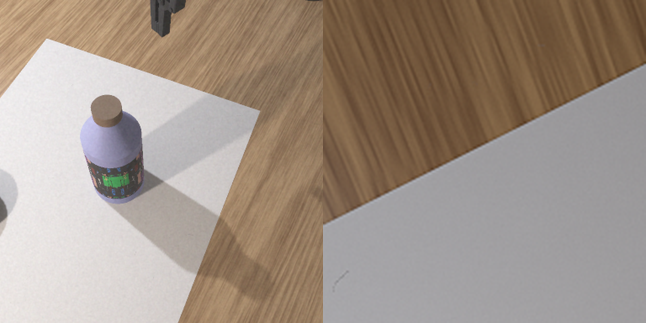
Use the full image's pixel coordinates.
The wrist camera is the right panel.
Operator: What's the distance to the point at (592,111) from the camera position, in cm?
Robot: 29.9 cm
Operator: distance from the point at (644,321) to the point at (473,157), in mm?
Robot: 83 mm
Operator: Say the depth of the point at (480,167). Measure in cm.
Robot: 30.8 cm
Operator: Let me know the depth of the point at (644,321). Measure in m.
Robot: 0.305 m
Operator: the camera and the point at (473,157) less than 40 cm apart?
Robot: Yep
